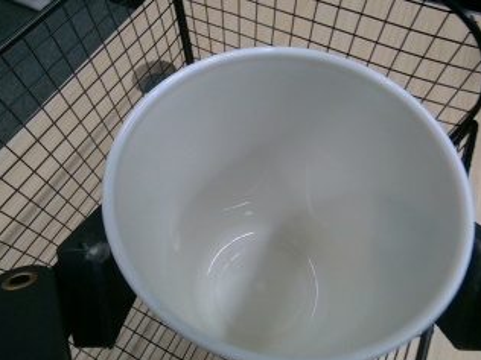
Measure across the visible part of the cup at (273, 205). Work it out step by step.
True size ≈ 6.1 cm
Edges: (102, 205), (472, 205)
Size in pixels = 472 − 102 = 370 px
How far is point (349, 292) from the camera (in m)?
0.085
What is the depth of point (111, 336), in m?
0.069
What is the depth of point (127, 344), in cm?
22.7
